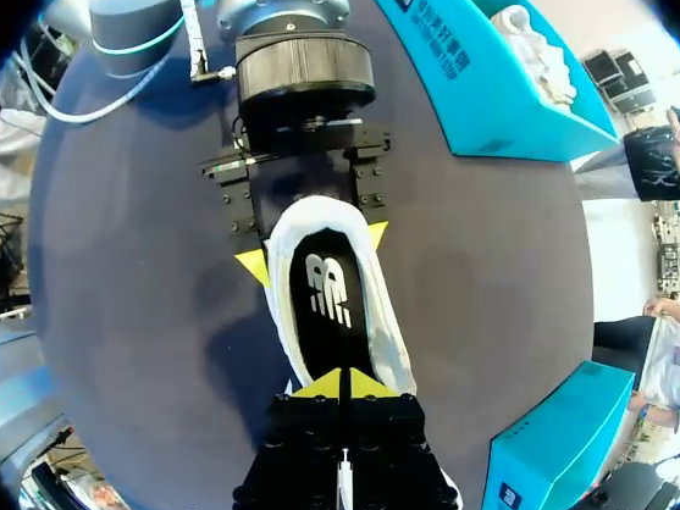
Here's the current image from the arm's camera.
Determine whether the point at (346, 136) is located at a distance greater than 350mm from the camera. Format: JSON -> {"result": false}
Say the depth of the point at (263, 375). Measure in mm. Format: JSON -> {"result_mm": 221}
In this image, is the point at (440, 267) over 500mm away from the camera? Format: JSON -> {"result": false}
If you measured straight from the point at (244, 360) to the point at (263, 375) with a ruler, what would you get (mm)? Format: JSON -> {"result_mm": 23}
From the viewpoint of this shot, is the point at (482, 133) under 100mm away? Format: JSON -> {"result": false}
